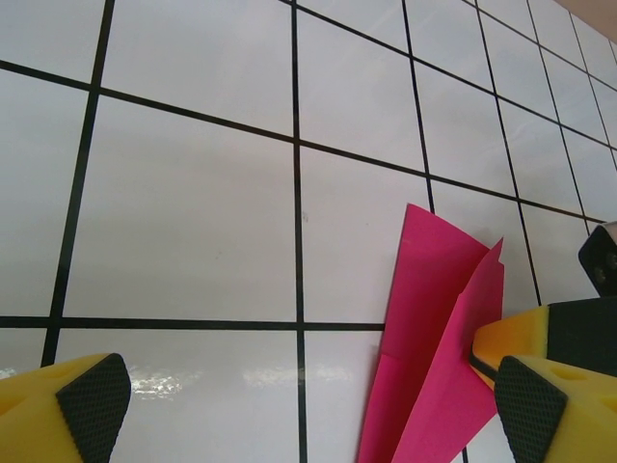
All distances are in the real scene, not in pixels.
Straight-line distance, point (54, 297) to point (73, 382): 7.8 cm.
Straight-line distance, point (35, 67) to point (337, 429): 20.5 cm.
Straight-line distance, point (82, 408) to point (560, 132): 44.6 cm.
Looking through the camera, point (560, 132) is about 37.8 cm away.
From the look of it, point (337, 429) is 17.6 cm from the camera.
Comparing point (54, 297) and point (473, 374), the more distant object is point (473, 374).
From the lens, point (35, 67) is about 15.7 cm away.
